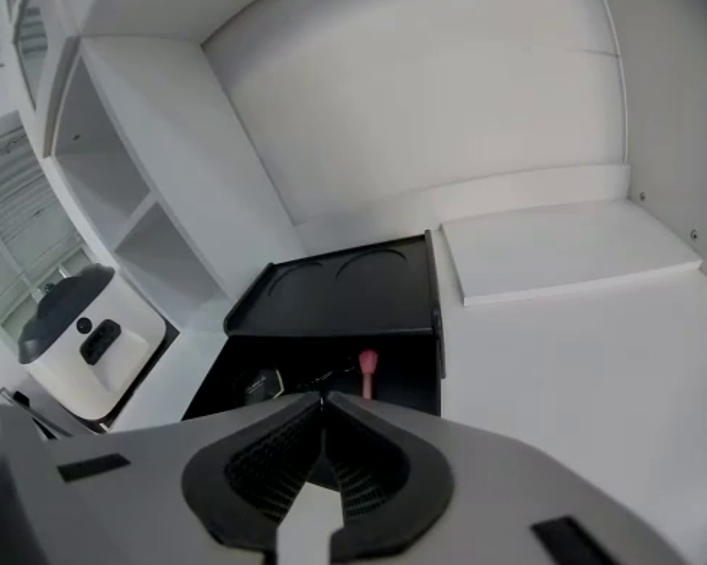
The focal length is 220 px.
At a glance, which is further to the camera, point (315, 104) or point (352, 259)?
point (315, 104)

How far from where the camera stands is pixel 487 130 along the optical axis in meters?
0.28

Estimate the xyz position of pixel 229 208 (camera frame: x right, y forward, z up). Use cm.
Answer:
(-18.4, 28.9, 11.3)

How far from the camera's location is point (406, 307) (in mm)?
184

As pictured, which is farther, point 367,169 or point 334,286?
point 367,169

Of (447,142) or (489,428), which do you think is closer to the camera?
(489,428)

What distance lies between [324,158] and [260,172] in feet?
0.40

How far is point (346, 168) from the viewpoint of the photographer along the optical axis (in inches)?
14.55

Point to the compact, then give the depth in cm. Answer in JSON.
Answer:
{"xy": [265, 385], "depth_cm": 21.5}

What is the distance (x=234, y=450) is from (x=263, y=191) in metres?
0.41

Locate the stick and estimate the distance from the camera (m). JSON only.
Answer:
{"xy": [367, 367], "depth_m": 0.205}

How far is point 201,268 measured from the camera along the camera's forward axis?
488mm

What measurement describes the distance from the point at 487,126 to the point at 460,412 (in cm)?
39.1

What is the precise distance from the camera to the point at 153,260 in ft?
1.21

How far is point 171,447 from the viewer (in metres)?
0.04

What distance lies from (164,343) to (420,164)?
3.266 feet

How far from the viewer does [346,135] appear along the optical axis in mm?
333

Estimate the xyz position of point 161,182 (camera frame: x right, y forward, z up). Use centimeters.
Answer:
(-22.3, 18.8, 12.2)

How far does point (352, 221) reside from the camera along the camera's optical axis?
17.00 inches
